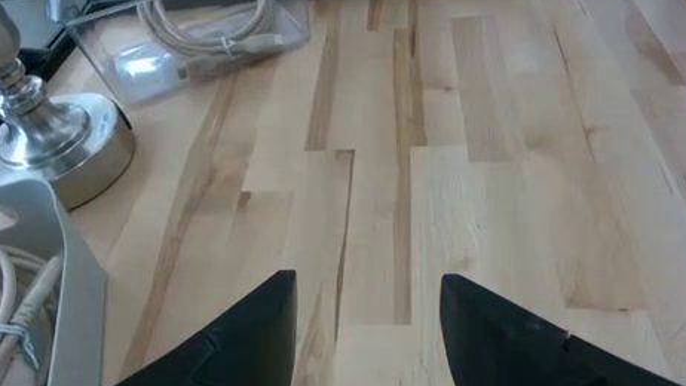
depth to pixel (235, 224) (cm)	35.8
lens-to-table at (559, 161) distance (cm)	36.7
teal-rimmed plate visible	no
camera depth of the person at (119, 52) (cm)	not found
